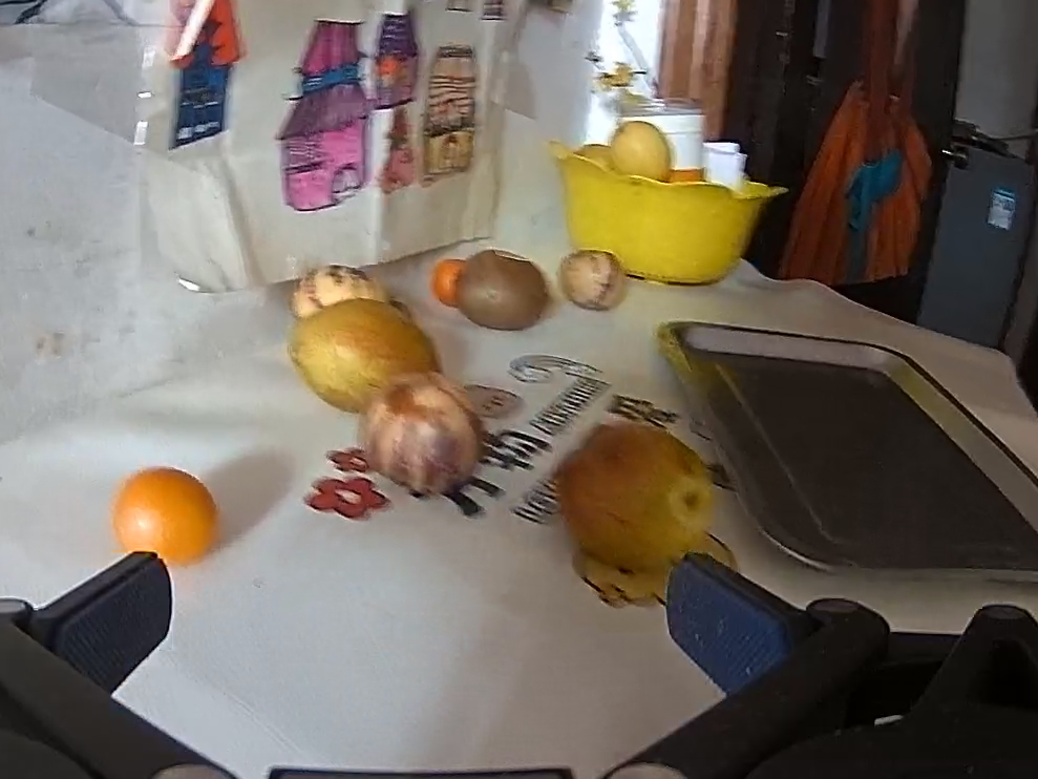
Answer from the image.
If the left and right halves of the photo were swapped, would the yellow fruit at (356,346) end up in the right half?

yes

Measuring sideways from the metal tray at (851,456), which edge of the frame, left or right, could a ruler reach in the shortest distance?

right

